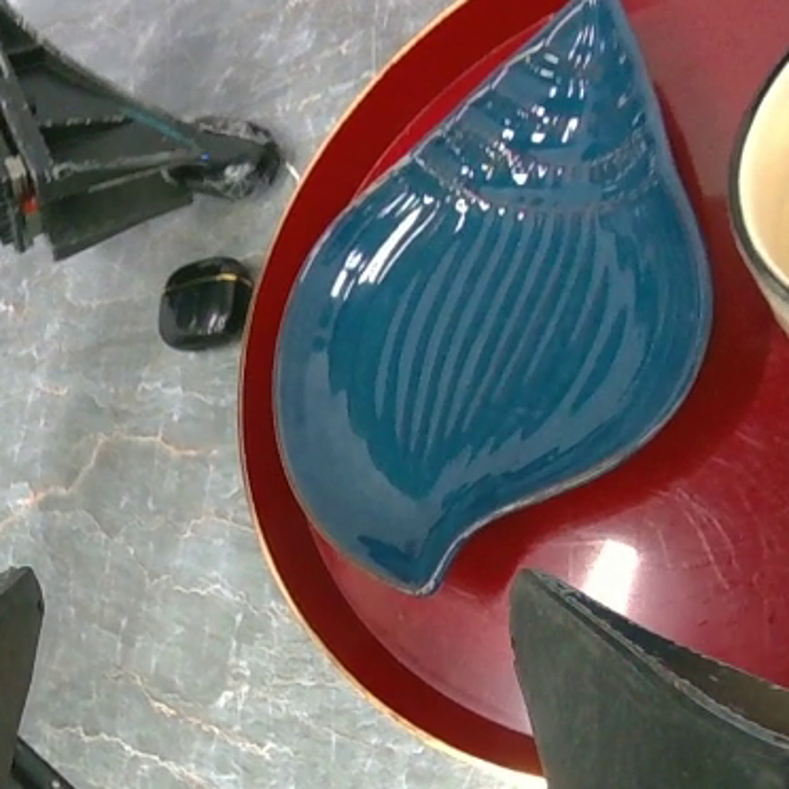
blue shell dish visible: yes
